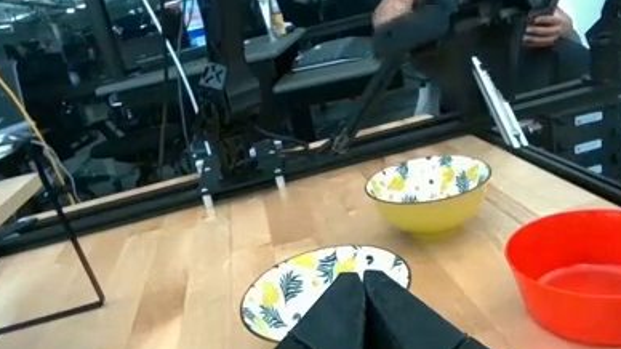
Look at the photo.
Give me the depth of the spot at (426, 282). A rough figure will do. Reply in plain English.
It's about 436 mm away.
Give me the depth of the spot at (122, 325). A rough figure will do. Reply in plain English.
It's about 477 mm away.
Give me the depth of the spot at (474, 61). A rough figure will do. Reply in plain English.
It's about 749 mm away.
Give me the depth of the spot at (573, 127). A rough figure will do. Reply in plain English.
It's about 813 mm away.
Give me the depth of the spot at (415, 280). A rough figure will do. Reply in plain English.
It's about 440 mm away.
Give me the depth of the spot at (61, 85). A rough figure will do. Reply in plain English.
It's about 3298 mm away.
